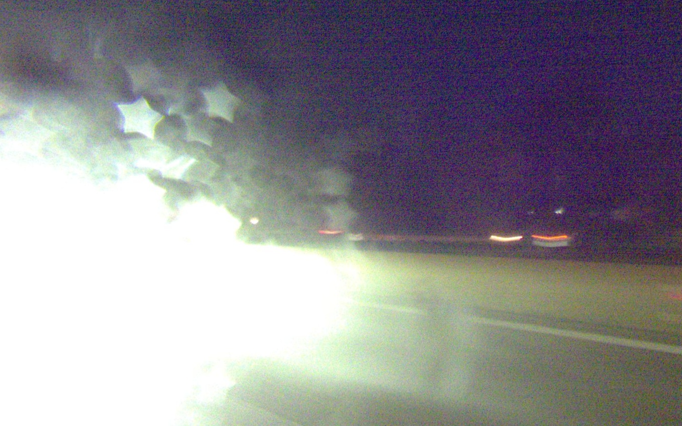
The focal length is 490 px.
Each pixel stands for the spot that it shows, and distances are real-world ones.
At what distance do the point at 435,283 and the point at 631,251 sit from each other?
12.4 ft

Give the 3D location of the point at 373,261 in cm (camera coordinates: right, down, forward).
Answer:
(62, 91, 930)

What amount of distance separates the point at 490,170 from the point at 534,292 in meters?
40.8

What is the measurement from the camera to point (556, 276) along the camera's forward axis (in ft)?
22.4

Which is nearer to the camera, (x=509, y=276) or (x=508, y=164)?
(x=509, y=276)

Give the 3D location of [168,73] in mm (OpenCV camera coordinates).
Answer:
(-508, -400, 1468)

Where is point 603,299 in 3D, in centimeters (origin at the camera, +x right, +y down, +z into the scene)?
(351, 112, 633)

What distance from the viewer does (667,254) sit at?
27.0ft

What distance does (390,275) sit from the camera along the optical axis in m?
8.95

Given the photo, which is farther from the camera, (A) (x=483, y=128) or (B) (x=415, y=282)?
(A) (x=483, y=128)

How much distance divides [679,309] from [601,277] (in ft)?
3.16

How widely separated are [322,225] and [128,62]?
35.2 meters

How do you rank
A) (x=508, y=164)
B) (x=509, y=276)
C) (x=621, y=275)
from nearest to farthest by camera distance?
(x=621, y=275), (x=509, y=276), (x=508, y=164)

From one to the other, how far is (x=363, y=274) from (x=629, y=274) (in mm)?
4633

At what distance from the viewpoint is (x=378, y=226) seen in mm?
35961

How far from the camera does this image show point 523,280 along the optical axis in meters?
7.18

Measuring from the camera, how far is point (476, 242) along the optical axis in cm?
1095

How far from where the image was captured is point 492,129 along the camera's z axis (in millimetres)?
45857

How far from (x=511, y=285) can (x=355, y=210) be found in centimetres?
2891

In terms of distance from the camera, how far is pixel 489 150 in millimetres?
44972

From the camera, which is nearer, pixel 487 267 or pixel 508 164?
pixel 487 267

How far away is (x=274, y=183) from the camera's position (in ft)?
8.61

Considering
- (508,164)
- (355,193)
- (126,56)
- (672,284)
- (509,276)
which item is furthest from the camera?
(508,164)
